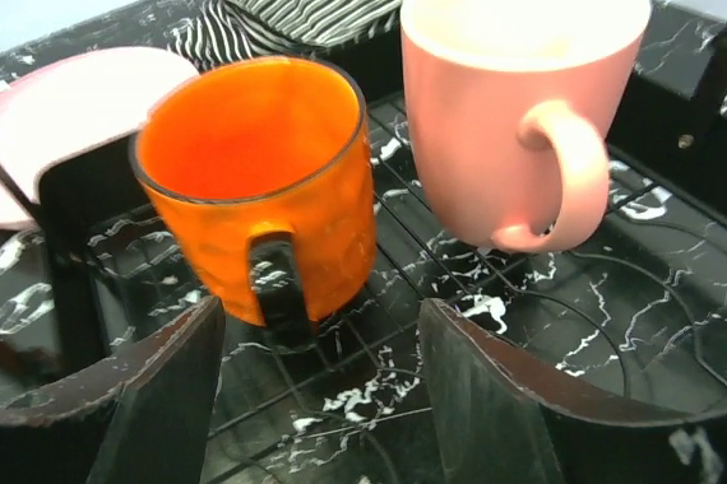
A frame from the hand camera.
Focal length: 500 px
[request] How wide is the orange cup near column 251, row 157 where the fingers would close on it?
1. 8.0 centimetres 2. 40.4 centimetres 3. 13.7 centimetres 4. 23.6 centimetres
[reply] 1.
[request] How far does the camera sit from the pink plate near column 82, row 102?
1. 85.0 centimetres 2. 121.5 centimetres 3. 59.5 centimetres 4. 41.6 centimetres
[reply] 4.
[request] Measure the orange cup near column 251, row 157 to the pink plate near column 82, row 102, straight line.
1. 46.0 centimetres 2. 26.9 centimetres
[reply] 2.
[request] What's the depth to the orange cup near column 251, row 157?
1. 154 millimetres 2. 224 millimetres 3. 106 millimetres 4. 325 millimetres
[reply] 2.
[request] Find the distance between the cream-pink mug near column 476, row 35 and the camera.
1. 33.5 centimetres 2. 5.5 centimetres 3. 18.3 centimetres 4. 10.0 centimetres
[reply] 3.
